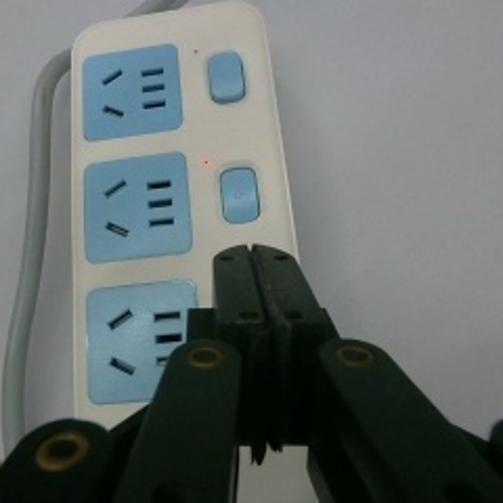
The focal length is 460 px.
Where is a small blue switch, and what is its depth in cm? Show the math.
Location: (225, 63)
Opposite edges: (210, 78), (244, 78)
Span in the image = 244 - 210 = 34 px
Physical span ~ 1.1 cm
Depth = focal length * physical span / span in the image = 460 * 1.1 / 34 = 14.9 cm
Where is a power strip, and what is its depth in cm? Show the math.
Location: (181, 195)
Opposite edges: (72, 215), (290, 213)
Span in the image = sqrt((290 - 72)**2 + (215 - 213)**2) = 218 px
Physical span ~ 7.0 cm
Depth = focal length * physical span / span in the image = 460 * 7.0 / 218 = 14.8 cm
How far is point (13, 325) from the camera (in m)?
0.156
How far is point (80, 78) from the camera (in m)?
0.161
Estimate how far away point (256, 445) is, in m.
0.080
